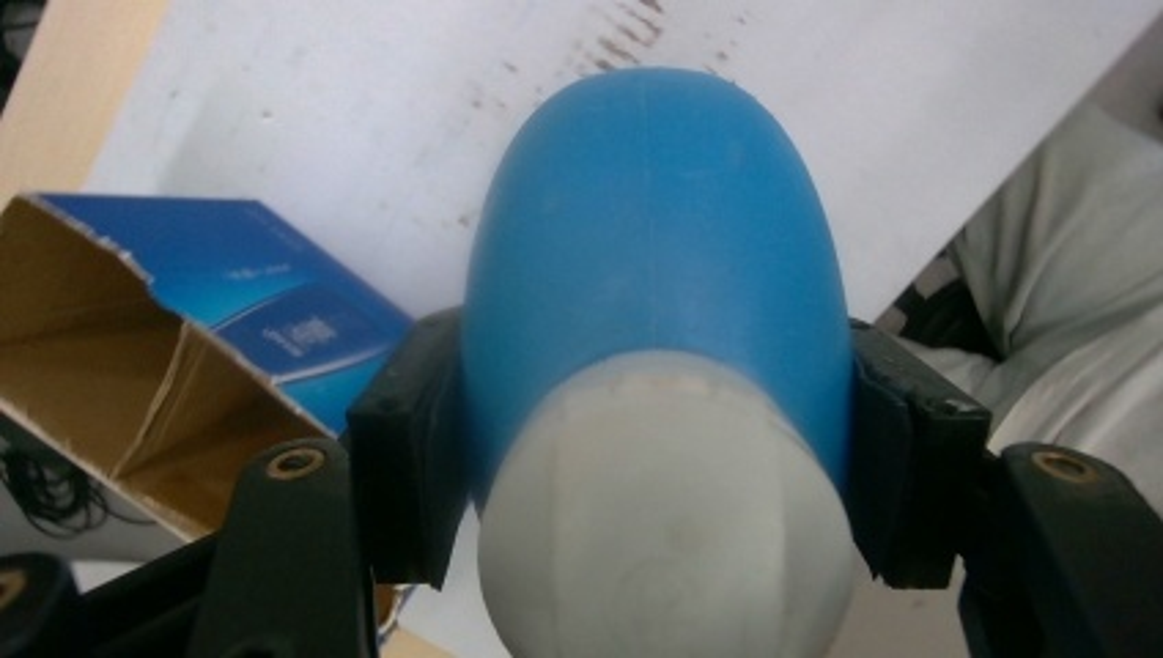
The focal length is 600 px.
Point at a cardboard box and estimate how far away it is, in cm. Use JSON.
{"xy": [198, 341], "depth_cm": 28.0}
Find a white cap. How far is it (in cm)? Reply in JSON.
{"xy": [667, 549], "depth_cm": 5.7}
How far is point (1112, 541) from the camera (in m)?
0.060
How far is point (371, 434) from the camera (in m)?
0.074
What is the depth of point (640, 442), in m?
0.061
